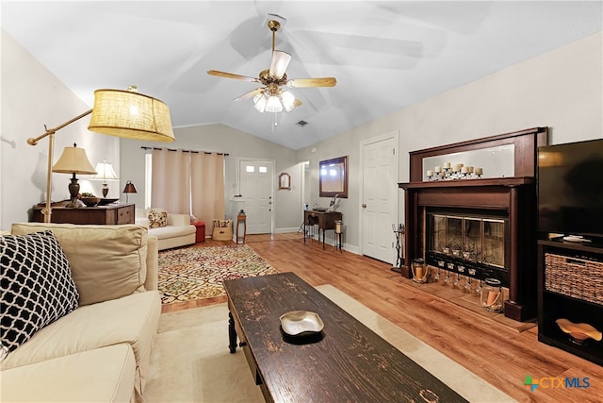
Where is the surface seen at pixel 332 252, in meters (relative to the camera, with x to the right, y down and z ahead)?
(0.59, 0.99, 5.09)

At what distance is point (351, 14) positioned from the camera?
7.64ft

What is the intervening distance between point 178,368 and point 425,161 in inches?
137

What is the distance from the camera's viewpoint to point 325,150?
6066mm

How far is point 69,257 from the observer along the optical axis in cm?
157

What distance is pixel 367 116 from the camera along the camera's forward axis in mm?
4469

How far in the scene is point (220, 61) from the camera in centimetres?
335

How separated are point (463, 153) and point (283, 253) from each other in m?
3.30

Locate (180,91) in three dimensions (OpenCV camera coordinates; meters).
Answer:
(-1.90, -1.73, 4.11)

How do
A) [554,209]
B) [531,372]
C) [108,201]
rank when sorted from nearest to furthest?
1. [531,372]
2. [554,209]
3. [108,201]

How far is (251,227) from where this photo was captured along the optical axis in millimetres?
7129

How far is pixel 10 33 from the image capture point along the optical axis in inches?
84.8

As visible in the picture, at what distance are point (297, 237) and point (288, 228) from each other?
896 millimetres

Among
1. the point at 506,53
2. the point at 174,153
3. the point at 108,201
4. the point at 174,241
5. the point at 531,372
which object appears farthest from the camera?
the point at 174,153

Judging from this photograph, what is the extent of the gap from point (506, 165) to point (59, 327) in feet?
12.1

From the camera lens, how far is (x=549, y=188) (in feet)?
6.74

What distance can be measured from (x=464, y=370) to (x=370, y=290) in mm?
1415

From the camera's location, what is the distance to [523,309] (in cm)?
231

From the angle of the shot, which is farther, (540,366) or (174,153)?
(174,153)

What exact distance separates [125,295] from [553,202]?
318cm

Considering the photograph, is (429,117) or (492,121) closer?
(492,121)

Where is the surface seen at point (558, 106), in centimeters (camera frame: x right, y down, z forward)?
(225, -83, 230)

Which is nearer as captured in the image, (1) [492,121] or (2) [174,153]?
(1) [492,121]
